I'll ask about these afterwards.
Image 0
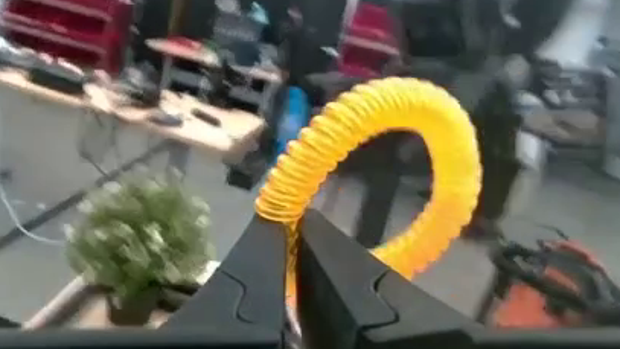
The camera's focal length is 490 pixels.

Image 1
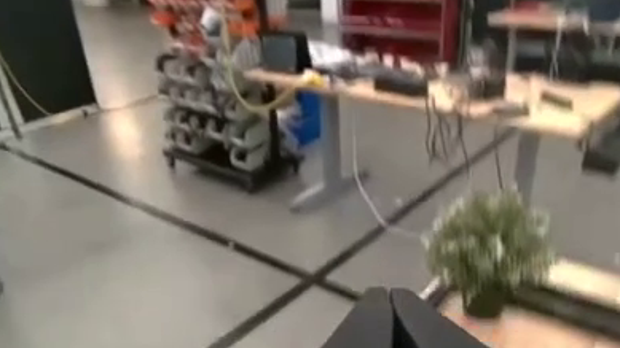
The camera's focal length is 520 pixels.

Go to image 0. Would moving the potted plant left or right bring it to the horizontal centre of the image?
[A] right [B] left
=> A
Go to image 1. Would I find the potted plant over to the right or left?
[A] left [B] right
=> B
